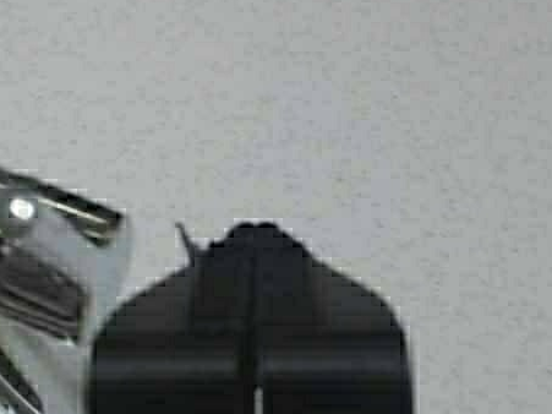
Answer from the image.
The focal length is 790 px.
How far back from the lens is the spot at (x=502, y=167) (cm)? Approx. 44.4 cm.
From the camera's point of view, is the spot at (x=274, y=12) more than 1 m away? No.
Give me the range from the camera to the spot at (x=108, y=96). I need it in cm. Approx. 50.6 cm.
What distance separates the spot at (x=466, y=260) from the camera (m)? Approx. 0.411 m.
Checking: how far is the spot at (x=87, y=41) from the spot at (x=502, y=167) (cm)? Approx. 28.9 cm.
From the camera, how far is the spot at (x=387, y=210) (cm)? Approx. 43.5 cm.
